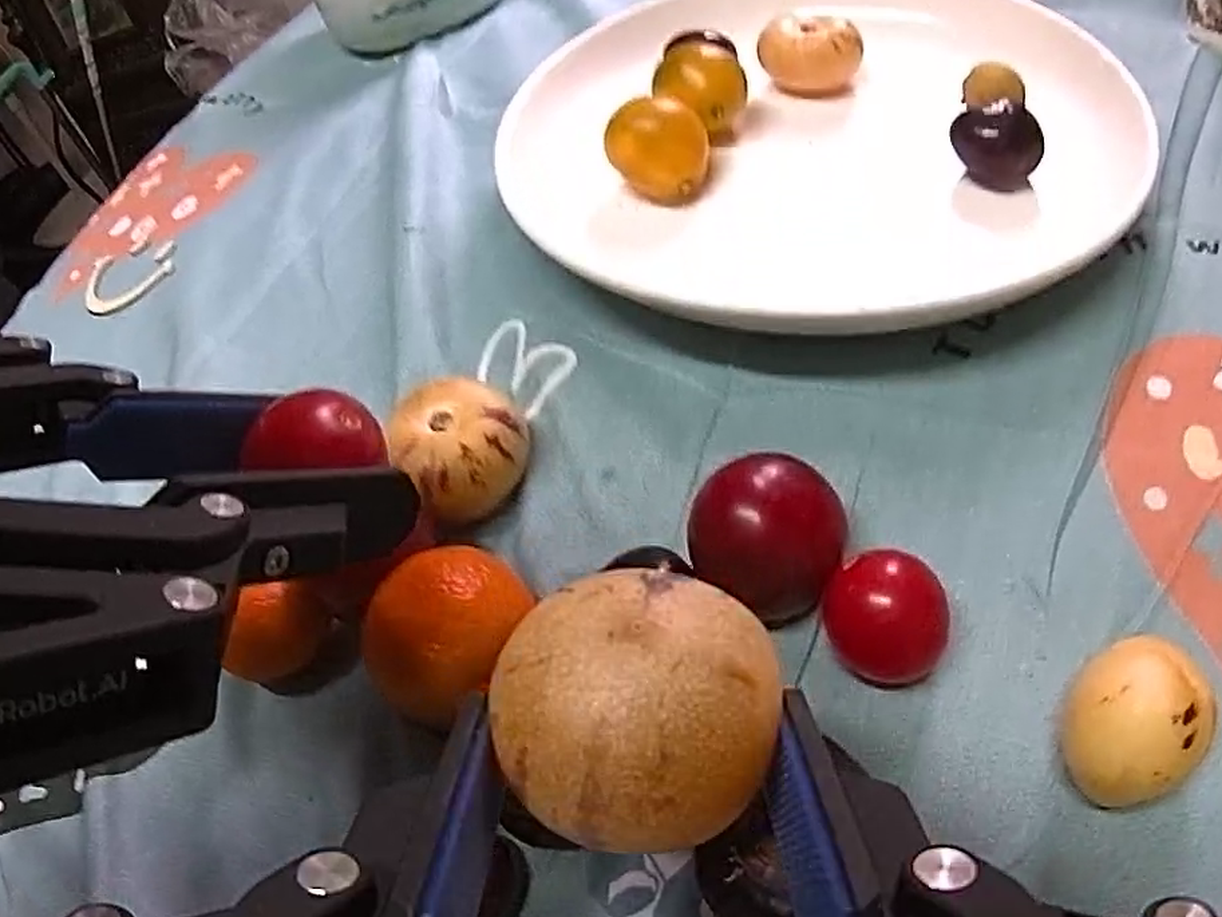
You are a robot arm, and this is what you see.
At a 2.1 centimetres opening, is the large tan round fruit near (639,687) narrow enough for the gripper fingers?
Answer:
No
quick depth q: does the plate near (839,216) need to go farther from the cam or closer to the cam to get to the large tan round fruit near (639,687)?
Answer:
closer
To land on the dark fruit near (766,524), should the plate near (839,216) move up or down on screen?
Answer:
down
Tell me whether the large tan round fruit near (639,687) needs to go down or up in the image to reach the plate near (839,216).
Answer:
up
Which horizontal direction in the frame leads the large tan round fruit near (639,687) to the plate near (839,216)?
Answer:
right
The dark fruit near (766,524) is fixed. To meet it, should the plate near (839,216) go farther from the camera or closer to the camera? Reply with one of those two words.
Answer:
closer
